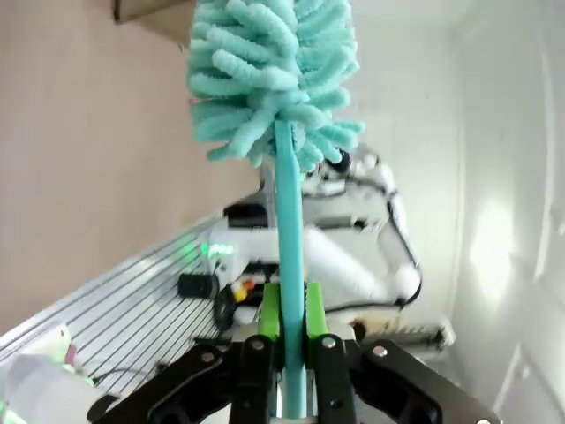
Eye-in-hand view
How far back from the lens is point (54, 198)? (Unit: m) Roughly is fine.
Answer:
0.31 m.
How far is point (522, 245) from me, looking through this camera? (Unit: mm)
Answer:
2098 mm.
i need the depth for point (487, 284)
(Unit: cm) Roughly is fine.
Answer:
276 cm.
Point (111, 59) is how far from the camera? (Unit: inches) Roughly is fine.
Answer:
16 in.
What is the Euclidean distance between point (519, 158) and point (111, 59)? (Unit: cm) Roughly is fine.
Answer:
280 cm.
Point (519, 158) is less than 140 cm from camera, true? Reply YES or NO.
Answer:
NO.
